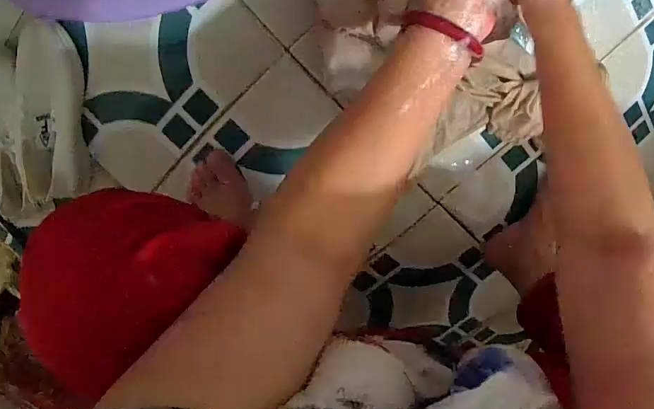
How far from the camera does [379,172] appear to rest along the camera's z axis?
306 mm

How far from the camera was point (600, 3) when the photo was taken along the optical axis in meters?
0.446

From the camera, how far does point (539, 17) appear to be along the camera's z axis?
0.940ft

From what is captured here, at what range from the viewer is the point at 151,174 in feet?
1.789

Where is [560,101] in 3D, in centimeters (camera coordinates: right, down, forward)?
(17.9, -7.6, 29.3)

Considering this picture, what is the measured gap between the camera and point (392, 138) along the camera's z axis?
302 millimetres

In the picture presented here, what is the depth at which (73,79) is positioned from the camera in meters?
0.456

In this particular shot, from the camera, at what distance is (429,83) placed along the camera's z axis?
0.302 meters

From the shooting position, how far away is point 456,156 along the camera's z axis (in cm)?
57.0

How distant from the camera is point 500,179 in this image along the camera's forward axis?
593mm

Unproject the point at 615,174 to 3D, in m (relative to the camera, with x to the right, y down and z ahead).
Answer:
(0.209, -0.015, 0.268)
